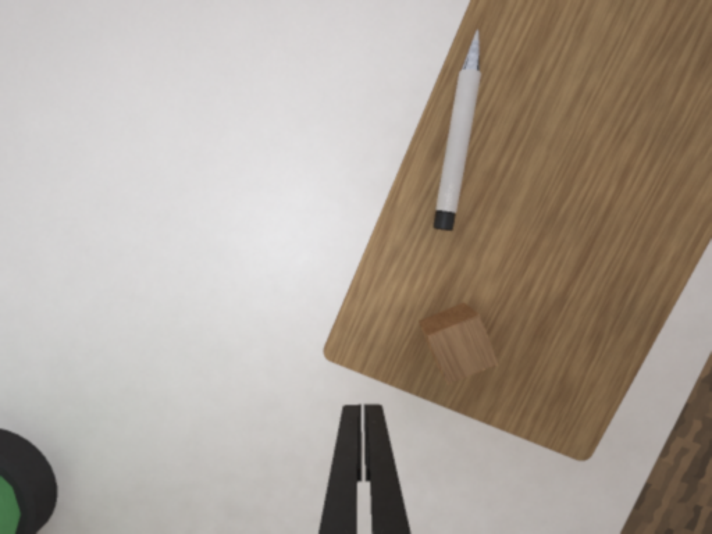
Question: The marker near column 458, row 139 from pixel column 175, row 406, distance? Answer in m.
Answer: 0.252 metres

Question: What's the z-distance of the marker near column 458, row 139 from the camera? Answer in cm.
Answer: 21.0 centimetres

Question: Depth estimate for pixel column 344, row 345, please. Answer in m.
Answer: 0.239 metres

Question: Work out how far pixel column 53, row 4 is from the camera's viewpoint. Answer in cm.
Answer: 21.2 centimetres

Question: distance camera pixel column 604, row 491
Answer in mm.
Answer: 253 millimetres

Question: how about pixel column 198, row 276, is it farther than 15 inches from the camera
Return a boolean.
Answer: false

